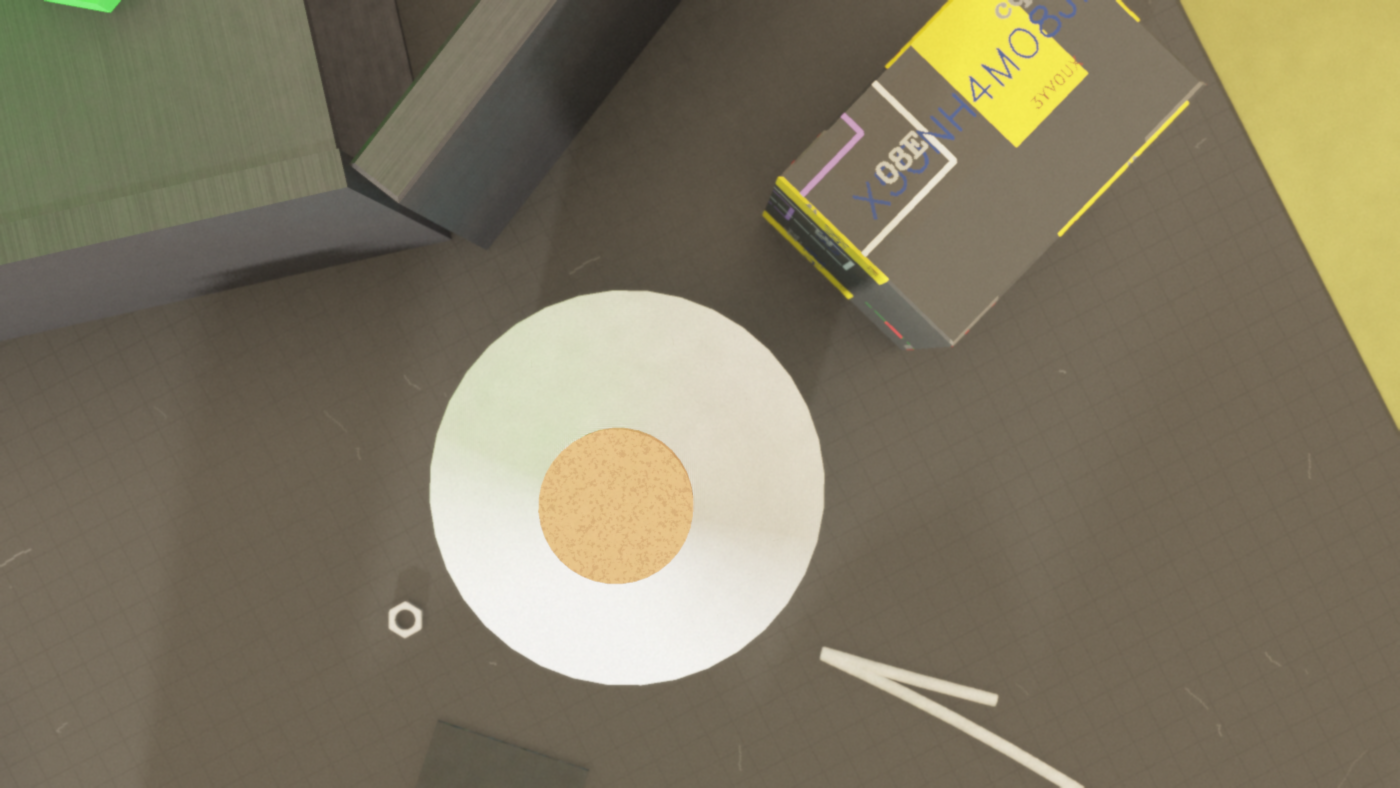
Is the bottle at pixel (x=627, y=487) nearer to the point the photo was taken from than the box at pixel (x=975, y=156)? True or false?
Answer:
True
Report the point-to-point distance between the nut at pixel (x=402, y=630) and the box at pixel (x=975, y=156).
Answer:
About 26.5 centimetres
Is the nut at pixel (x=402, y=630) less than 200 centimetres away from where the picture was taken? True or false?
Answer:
True
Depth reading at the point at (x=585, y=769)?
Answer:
About 81.2 centimetres
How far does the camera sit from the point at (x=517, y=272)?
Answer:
About 81.2 centimetres
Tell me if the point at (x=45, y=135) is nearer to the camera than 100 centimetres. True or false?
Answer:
True
